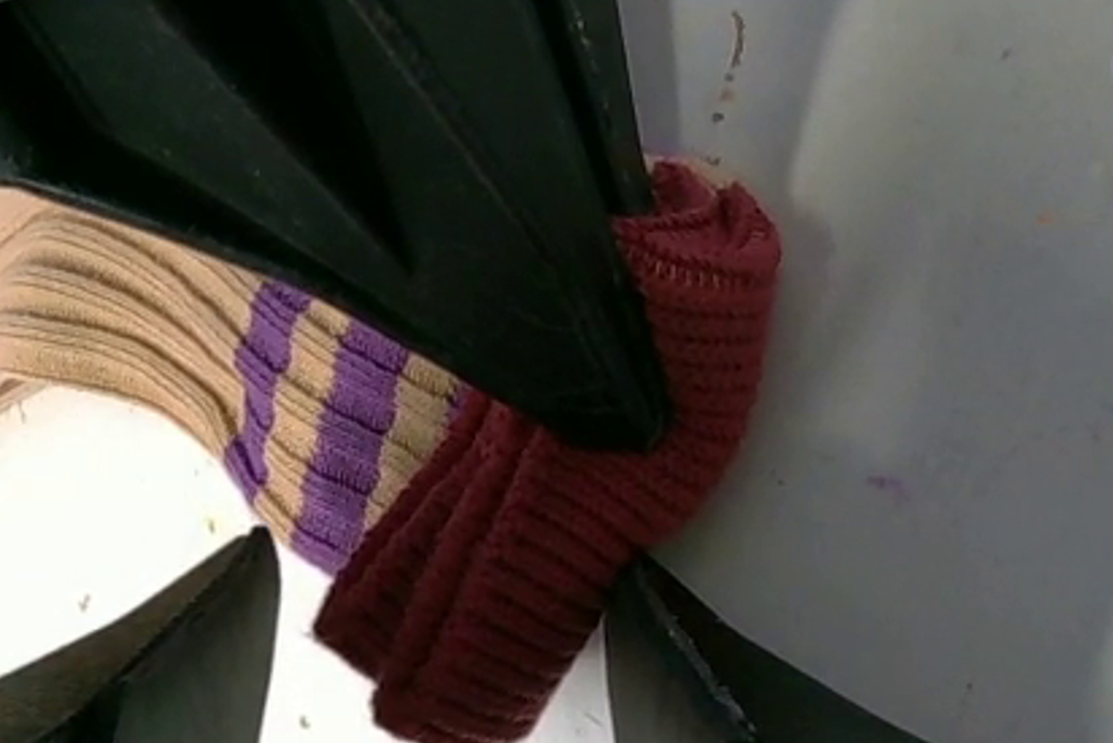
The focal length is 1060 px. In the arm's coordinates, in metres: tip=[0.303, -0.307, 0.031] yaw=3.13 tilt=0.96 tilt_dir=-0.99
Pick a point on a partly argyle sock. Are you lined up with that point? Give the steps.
Partly argyle sock: pixel (466, 603)
Spot straight below the gripper: (440, 567)
Offset right in the picture ≈ 0.011 m
Offset up in the picture ≈ -0.001 m
Picture right, in the arm's axes = (cos(yaw), sin(yaw)) = (cos(3.13), sin(3.13)) = (-1.000, 0.012)
Picture up, in the arm's axes = (-sin(yaw), cos(yaw)) = (-0.012, -1.000)
Move = offset right × picture right + offset up × picture up = 0.011 × (-1.000, 0.012) + (-0.001) × (-0.012, -1.000) = (-0.011, 0.001) m
Target = tip + move = (0.303, -0.307) + (-0.011, 0.001) = (0.292, -0.306) m
Length of the move = √((-0.011)² + 0.001²) = 0.011 m
Lined up (within 0.02 m)? 0.011 < 0.02, so yes
